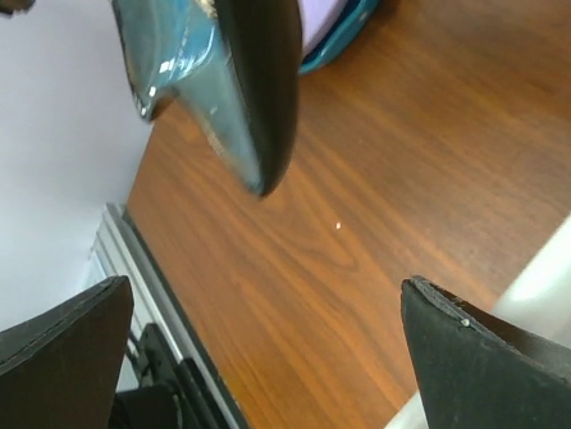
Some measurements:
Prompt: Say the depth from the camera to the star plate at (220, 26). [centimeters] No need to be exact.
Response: roughly 13 centimeters

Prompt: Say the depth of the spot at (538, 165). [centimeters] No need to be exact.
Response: roughly 26 centimeters

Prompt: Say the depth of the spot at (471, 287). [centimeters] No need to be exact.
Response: roughly 28 centimeters

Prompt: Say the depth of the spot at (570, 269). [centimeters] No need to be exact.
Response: roughly 12 centimeters

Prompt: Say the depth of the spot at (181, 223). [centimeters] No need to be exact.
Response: roughly 53 centimeters

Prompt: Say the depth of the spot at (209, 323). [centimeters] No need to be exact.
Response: roughly 48 centimeters

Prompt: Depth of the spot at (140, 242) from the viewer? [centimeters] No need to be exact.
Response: roughly 60 centimeters

